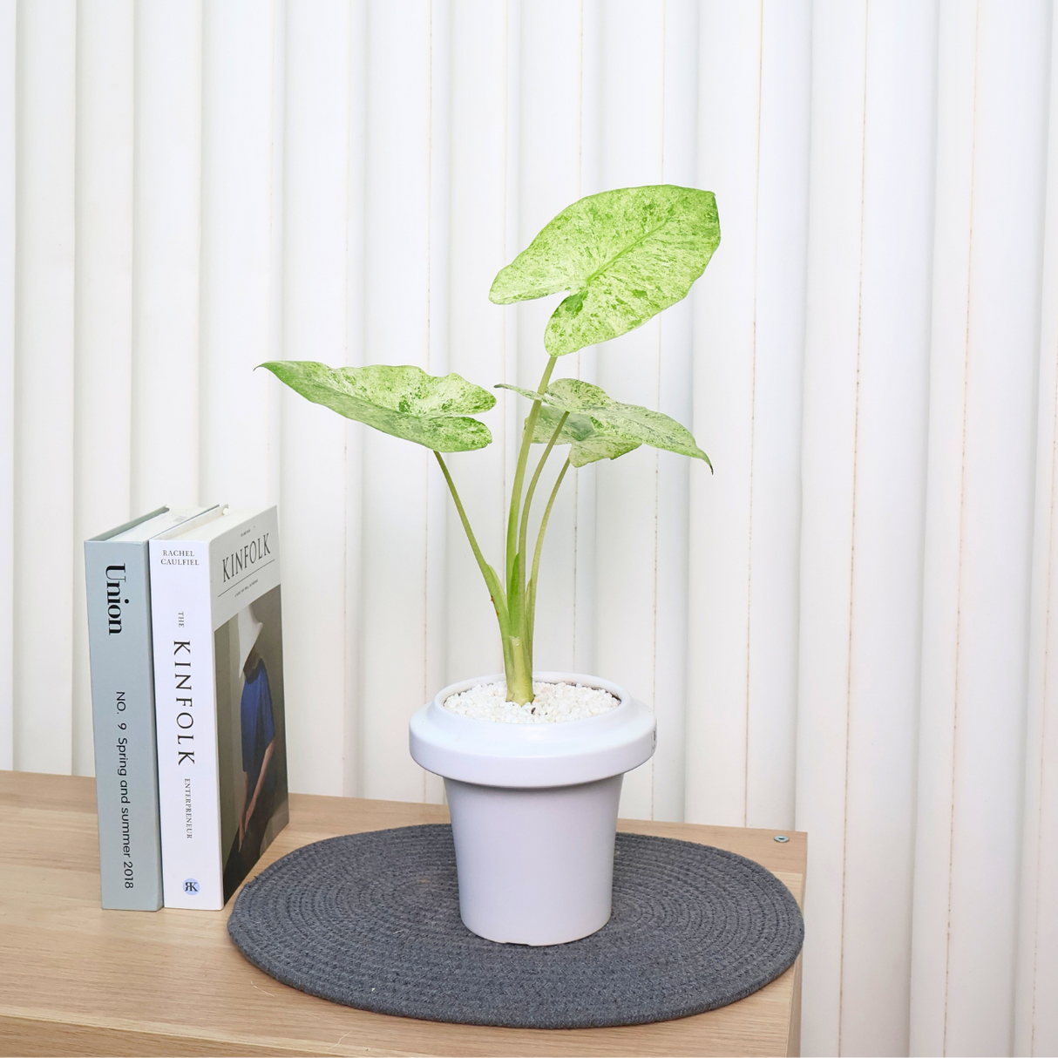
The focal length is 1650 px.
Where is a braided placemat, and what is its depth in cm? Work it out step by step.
Pixel: (464, 977)
Edge pixels: (227, 925), (799, 943)
Span in pixels = sqrt((799 - 227)^2 + (943 - 925)^2) = 572 px
Real span: about 35.0 cm
Distance = focal length * real span / span in pixels = 1650 * 35.0 / 572 = 101.0 cm
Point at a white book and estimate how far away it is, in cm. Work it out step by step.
Pixel: (217, 701)
Edge pixels: (213, 907), (223, 510)
Span in pixels = sqrt((223 - 213)^2 + (907 - 510)^2) = 397 px
Real span: about 25.7 cm
Distance = focal length * real span / span in pixels = 1650 * 25.7 / 397 = 106.8 cm
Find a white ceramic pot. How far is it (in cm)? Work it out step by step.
Pixel: (534, 811)
Edge pixels: (532, 943), (537, 674)
Span in pixels = sqrt((537 - 532)^2 + (943 - 674)^2) = 269 px
Real span: about 16.1 cm
Distance = focal length * real span / span in pixels = 1650 * 16.1 / 269 = 98.8 cm
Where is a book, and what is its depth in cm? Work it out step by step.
Pixel: (126, 710)
Edge pixels: (123, 525), (129, 910)
Span in pixels = sqrt((129 - 123)^2 + (910 - 525)^2) = 385 px
Real span: about 24.5 cm
Distance = focal length * real span / span in pixels = 1650 * 24.5 / 385 = 105.0 cm
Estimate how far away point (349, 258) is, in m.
1.306
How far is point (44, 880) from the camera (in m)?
1.106
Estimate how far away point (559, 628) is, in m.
1.302
